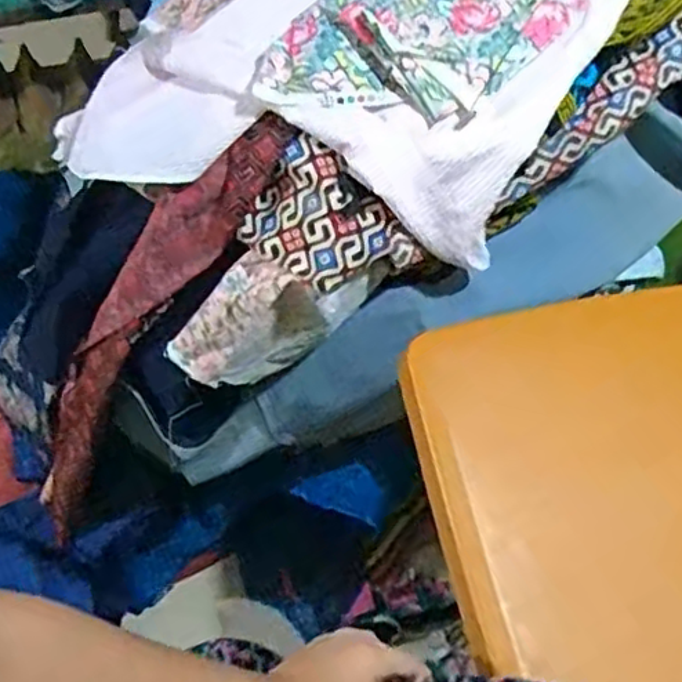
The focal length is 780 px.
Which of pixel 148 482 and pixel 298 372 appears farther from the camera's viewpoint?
pixel 148 482

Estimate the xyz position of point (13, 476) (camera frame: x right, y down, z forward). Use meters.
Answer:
(-0.563, 0.232, 1.313)

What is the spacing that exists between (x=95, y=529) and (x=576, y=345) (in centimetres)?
79.0

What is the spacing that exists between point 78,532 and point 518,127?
34.94 inches

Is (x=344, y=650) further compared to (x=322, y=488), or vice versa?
(x=322, y=488)

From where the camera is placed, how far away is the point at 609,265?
38.88 inches

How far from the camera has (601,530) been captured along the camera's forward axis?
782mm

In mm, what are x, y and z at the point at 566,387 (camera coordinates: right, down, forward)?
(215, 42, 782)

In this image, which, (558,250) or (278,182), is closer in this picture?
(278,182)

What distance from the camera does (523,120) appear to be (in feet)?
2.290

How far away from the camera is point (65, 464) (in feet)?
3.451

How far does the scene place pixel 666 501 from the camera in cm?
77.7

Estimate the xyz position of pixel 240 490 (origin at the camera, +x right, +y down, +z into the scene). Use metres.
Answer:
(-0.166, 0.241, 1.282)

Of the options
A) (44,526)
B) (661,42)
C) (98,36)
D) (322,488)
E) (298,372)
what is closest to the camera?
(661,42)

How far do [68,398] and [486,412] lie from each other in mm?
530

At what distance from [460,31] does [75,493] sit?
796mm

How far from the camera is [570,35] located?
70.5cm

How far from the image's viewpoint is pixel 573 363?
0.780m

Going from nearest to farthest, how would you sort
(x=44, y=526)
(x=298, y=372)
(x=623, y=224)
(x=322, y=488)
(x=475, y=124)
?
(x=475, y=124) → (x=298, y=372) → (x=623, y=224) → (x=322, y=488) → (x=44, y=526)

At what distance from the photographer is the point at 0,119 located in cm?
152.6

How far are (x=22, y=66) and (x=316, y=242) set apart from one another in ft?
3.502

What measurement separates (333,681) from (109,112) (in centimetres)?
58.3

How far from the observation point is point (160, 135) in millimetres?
758
